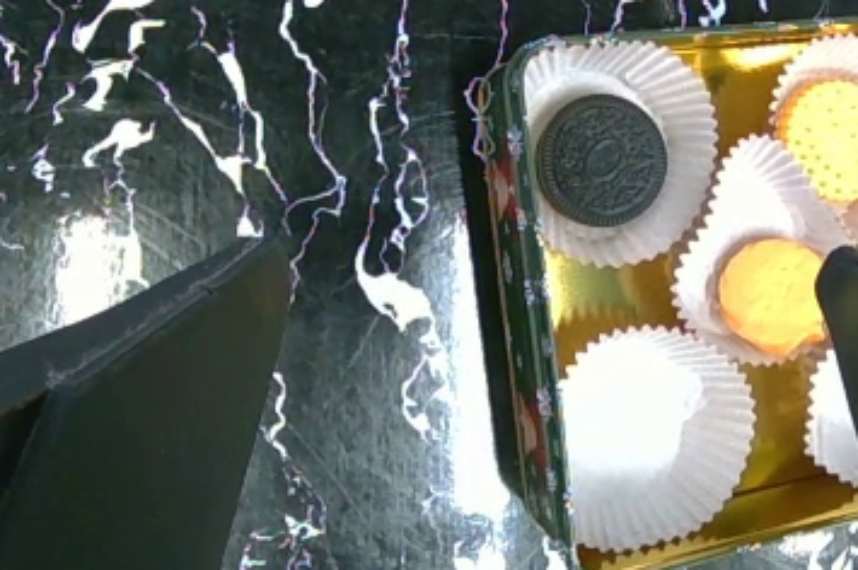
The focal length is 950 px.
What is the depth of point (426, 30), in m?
0.332
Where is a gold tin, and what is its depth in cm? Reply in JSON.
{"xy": [789, 501], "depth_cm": 32.7}
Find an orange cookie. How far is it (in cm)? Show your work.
Pixel: (767, 298)
Opposite edges: (767, 239), (774, 355)
Size in pixels = √((774 − 767)² + (355 − 239)²) = 116 px
Actual size ≈ 4.1 cm
Depth = focal length × actual size ÷ size in pixels = 950 × 4.1 ÷ 116 = 33.6 cm
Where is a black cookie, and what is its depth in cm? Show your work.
Pixel: (600, 158)
Opposite edges: (600, 95), (600, 225)
Size in pixels = 225 − 95 = 130 px
Actual size ≈ 4.5 cm
Depth = focal length × actual size ÷ size in pixels = 950 × 4.5 ÷ 130 = 32.9 cm
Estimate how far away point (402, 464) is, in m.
0.321
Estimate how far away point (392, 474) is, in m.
0.320
